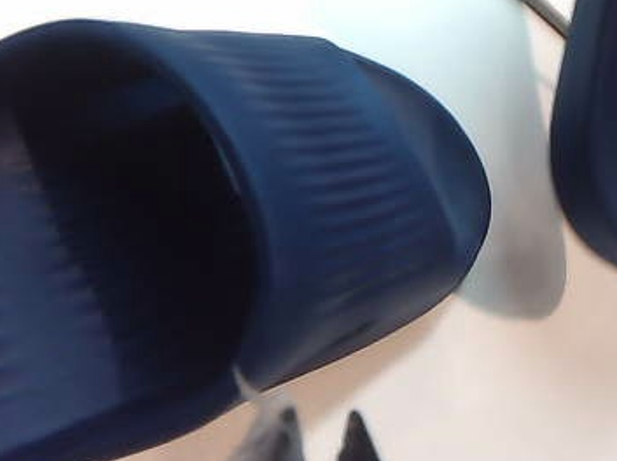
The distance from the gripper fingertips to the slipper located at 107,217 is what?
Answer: The gap from the gripper tips to the slipper located at 107,217 is around 0.144 m.
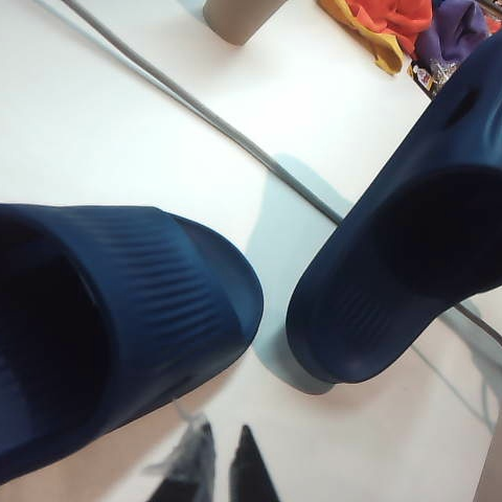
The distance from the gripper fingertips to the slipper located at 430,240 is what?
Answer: The gap from the gripper tips to the slipper located at 430,240 is around 0.265 m.
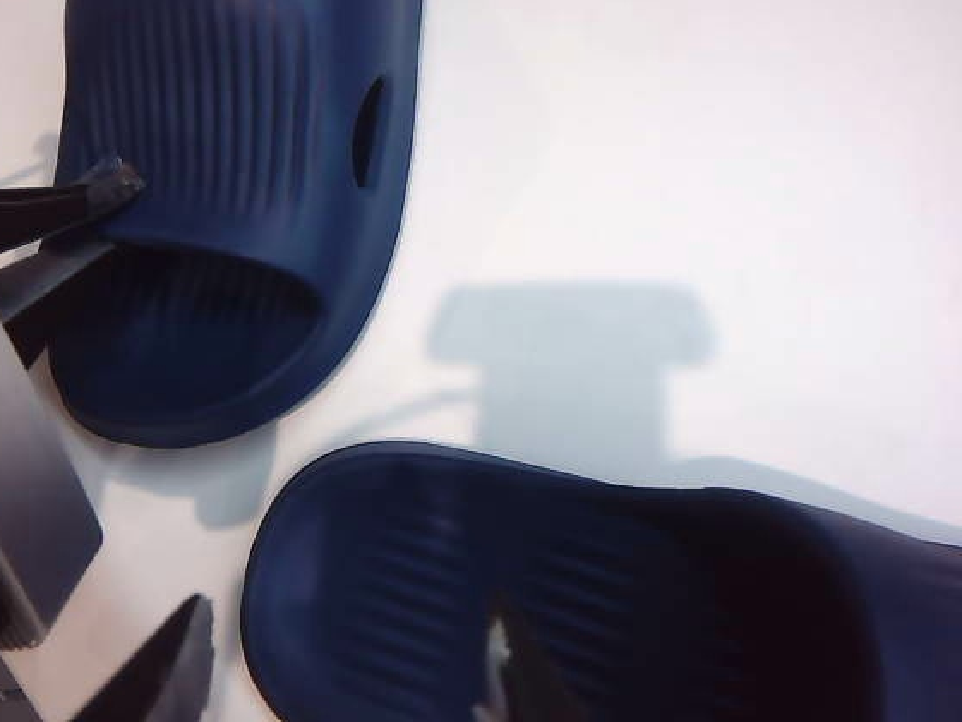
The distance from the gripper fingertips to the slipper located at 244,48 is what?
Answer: The gap from the gripper tips to the slipper located at 244,48 is around 0.176 m.
